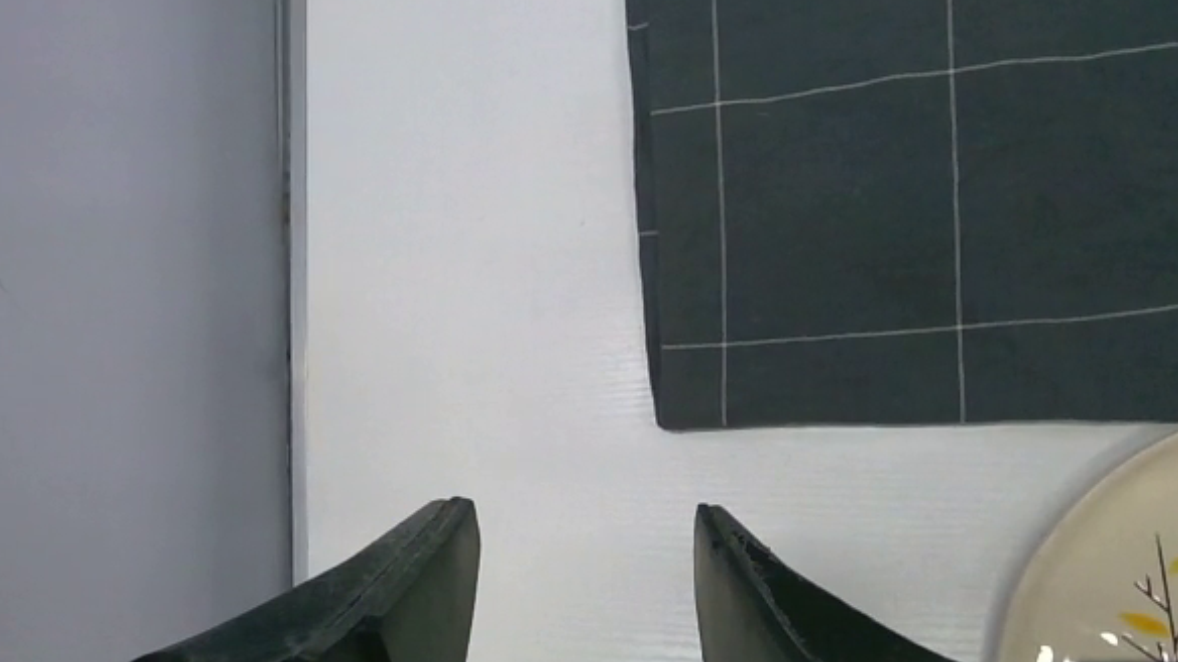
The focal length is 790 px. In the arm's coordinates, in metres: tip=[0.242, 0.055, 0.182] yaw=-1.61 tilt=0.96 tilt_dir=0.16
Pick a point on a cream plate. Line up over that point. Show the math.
Cream plate: pixel (1136, 576)
Where the gripper would land: (719, 488)
Offset right in the image ≈ 0.145 m
Offset up in the image ≈ -0.028 m
Image right, in the arm's axes = (cos(yaw), sin(yaw)) = (cos(-1.61), sin(-1.61)) = (-0.039, -0.999)
Image up, in the arm's axes = (-sin(yaw), cos(yaw)) = (0.999, -0.039)
Move = offset right × image right + offset up × image up = 0.145 × (-0.039, -0.999) + (-0.028) × (0.999, -0.039) = (-0.034, -0.144) m
Goal = tip + move = (0.242, 0.055) + (-0.034, -0.144) = (0.208, -0.089) m
Distance to move = √((-0.034)² + (-0.144)²) = 0.148 m
Already lined up (within 0.02 m)? 0.148 ≥ 0.02, so no
